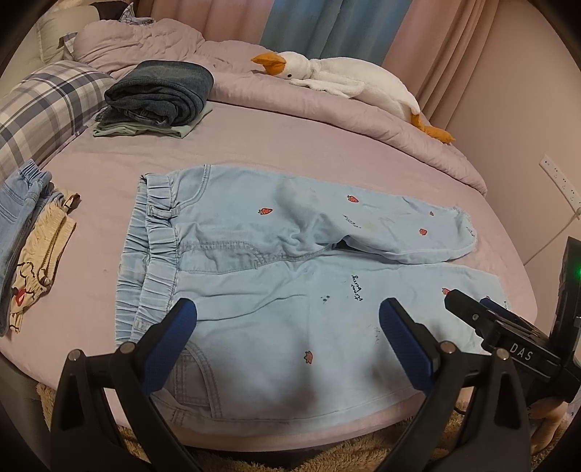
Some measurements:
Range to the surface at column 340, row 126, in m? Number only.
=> 0.604
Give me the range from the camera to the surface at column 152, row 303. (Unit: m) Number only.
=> 0.167
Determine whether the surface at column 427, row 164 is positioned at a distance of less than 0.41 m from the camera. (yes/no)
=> No
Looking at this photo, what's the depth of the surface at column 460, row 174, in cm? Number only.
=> 71.7
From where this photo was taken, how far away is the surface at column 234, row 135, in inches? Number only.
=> 16.6
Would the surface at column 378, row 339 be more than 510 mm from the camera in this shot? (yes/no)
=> No
